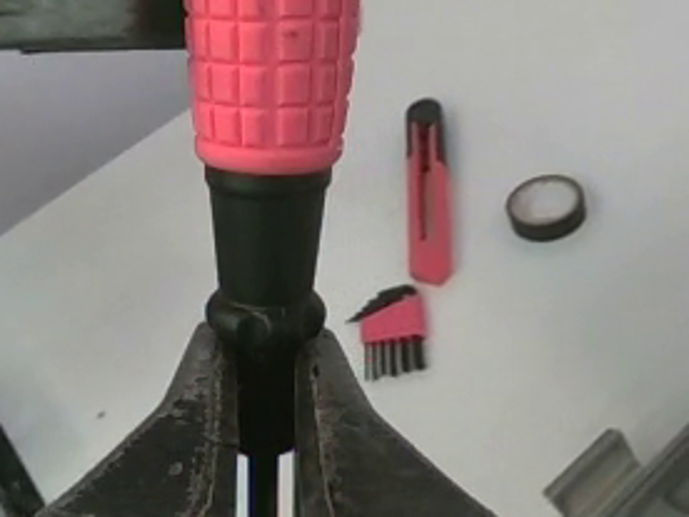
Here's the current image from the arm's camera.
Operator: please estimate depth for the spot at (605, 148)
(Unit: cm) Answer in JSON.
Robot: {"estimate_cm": 57.9}
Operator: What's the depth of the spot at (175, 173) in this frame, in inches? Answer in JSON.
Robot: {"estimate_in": 27.7}
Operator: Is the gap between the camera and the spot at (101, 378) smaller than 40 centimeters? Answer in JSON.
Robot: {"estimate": false}
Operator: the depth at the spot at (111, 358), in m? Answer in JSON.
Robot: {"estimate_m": 0.580}
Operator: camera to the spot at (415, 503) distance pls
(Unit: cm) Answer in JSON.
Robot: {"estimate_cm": 8.4}
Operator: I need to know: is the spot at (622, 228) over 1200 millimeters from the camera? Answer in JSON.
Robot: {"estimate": false}
